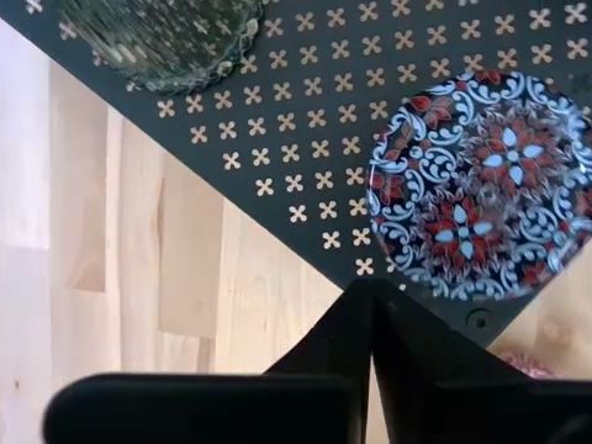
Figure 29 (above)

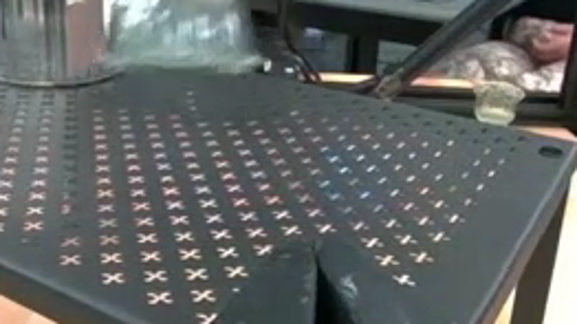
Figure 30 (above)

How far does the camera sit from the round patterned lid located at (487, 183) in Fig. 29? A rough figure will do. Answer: Depth: 10 centimeters.
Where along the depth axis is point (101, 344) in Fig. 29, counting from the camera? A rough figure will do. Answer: It's roughly 34 centimeters from the lens.
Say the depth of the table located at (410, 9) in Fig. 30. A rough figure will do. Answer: It's 121 centimeters away.
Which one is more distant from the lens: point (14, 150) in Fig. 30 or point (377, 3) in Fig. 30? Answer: Point (377, 3) in Fig. 30.
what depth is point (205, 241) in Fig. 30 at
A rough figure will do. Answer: It's roughly 21 centimeters from the lens.
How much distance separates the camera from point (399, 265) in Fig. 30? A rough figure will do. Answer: I'd estimate 19 centimeters.
